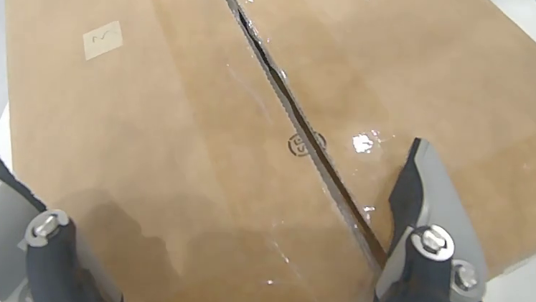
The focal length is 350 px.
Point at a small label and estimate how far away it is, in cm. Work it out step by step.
Position in the image: (105, 38)
Endpoints: (84, 48), (121, 32)
Size in the image = sqrt((121 - 84)**2 + (48 - 32)**2) = 40 px
True size ~ 2.0 cm
Depth = focal length * true size / size in the image = 350 * 2.0 / 40 = 17.5 cm
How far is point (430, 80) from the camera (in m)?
0.136
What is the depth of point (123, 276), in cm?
11.5
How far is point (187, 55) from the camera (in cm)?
15.5
